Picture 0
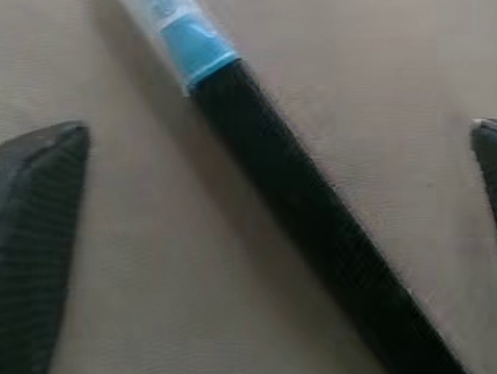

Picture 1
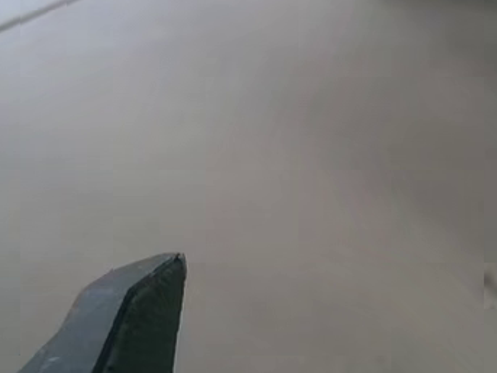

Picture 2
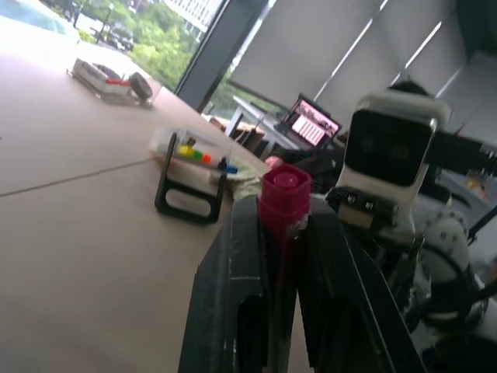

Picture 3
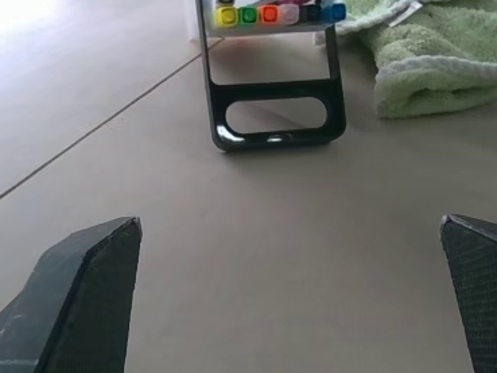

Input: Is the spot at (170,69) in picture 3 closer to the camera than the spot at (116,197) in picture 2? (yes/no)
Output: no
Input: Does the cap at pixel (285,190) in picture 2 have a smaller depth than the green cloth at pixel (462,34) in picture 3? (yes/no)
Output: yes
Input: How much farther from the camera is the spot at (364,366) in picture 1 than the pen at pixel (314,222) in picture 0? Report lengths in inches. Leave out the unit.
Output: 1.5
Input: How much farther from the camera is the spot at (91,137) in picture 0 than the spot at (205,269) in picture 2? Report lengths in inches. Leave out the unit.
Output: 1.4
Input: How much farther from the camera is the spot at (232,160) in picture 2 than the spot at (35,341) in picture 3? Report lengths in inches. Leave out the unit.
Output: 16.7
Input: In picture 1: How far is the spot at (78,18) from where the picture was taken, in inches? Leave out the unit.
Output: 9.8
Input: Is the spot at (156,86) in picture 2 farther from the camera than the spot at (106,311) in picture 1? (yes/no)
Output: yes
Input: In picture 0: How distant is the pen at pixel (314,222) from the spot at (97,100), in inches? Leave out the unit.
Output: 1.6
